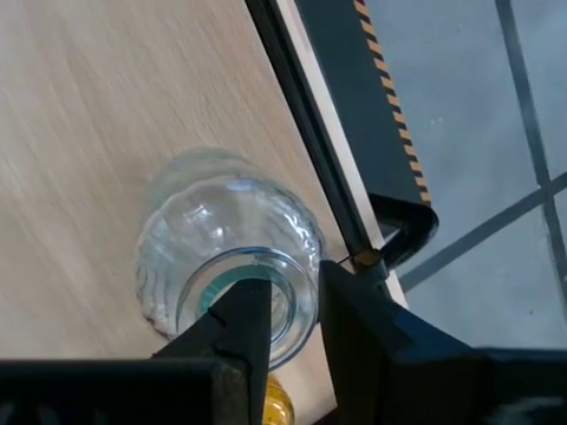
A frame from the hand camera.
the surface at (157, 47) or the surface at (285, 135) in front:
surface at (157, 47)
the surface at (551, 47) or the surface at (191, 129) in front:
surface at (191, 129)
the surface at (56, 93) or the surface at (203, 230) in front:
surface at (203, 230)
